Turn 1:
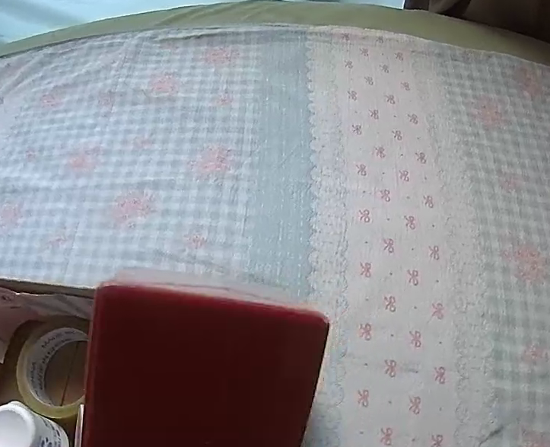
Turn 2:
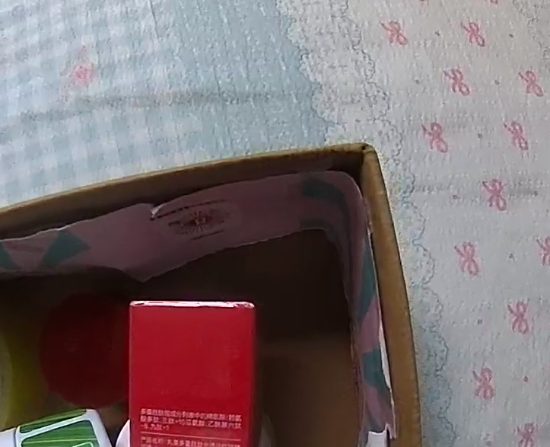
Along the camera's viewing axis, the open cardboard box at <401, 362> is one hundred twenty-two millimetres out.
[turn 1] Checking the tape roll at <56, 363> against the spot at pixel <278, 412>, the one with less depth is the spot at pixel <278, 412>.
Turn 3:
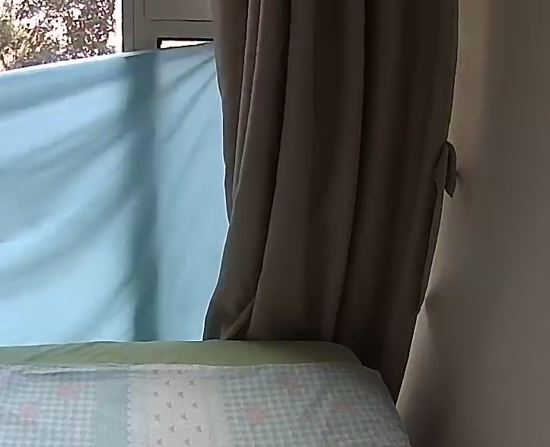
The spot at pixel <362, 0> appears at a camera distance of eight hundred thirty-nine millimetres.
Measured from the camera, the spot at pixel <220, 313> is one thousand sixty-three millimetres away.
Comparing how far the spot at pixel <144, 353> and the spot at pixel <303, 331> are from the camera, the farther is the spot at pixel <303, 331>.
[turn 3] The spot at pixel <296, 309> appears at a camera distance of one thousand fifty-four millimetres.
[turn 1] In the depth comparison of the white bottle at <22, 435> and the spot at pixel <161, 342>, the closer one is the spot at pixel <161, 342>.
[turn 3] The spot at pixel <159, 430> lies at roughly seven hundred thirty-seven millimetres from the camera.
